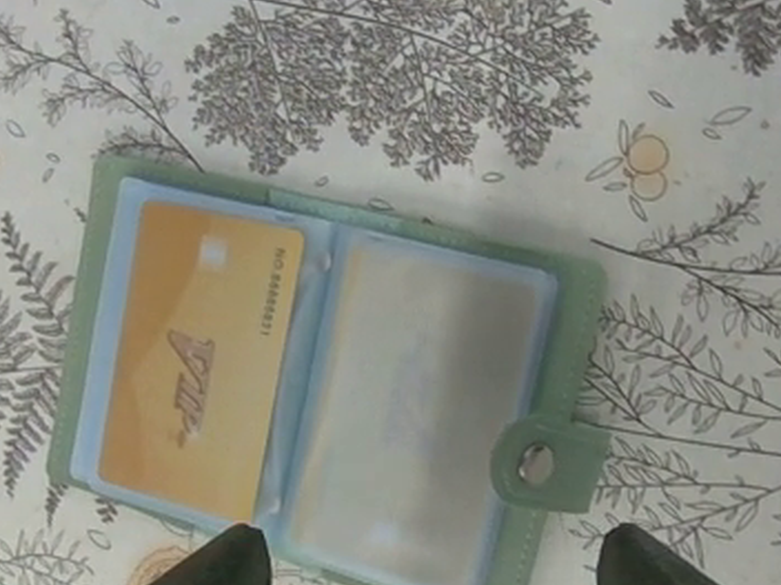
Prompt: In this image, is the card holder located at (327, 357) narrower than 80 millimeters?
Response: Nope.

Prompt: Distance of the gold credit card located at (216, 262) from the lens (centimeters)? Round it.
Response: About 27 centimeters.

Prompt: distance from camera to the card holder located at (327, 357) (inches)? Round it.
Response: About 10 inches.

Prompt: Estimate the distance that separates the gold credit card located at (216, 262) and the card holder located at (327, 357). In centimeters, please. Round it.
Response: About 4 centimeters.

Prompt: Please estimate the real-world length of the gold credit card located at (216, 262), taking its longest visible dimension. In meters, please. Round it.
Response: About 0.08 meters.

